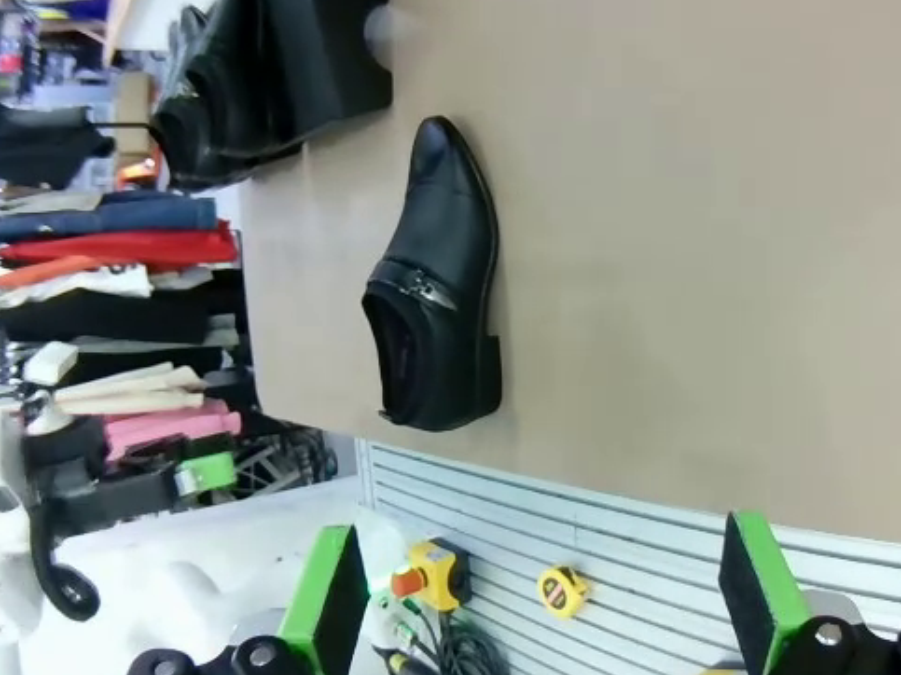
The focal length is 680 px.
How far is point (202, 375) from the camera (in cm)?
183.8
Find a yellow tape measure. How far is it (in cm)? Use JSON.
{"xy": [562, 588], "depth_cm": 74.1}
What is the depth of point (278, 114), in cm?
71.3
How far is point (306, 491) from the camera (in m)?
2.263
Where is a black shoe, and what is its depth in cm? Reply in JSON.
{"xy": [426, 299], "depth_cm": 54.1}
